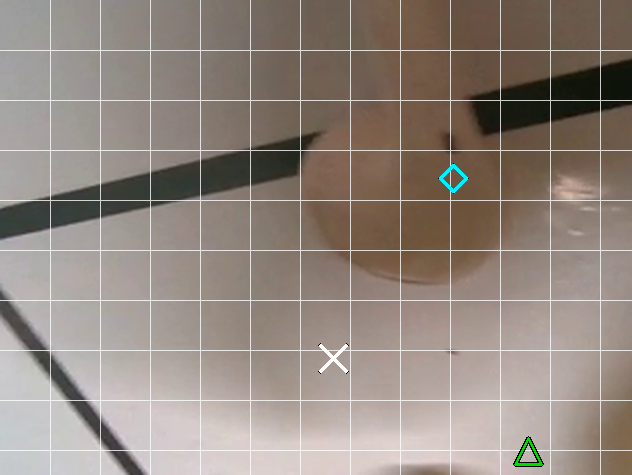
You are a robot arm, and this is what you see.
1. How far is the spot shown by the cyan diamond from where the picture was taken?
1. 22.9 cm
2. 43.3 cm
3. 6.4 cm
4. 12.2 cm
3
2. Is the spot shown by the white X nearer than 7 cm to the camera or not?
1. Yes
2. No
2
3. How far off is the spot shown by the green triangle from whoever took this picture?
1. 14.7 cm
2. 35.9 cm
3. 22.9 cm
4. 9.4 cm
4
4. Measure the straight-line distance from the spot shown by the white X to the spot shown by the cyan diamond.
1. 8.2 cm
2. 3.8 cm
2
